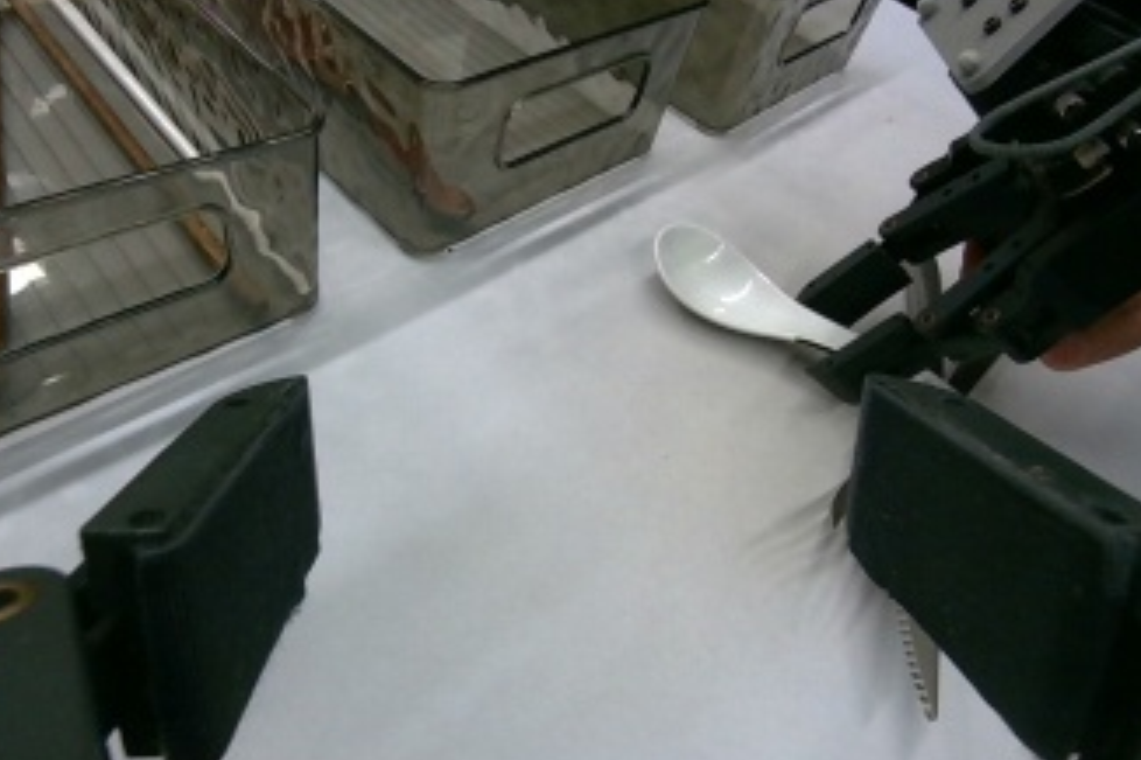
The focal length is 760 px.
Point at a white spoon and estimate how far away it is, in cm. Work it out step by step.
Pixel: (712, 278)
Edges: (659, 239), (800, 342)
Apparent size = sqrt((800 - 659)^2 + (342 - 239)^2) = 175 px
Actual size: about 6.8 cm
Distance = focal length * actual size / apparent size = 760 * 6.8 / 175 = 29.5 cm
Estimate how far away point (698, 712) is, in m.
0.209
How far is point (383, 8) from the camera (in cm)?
41.4
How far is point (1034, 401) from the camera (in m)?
0.313
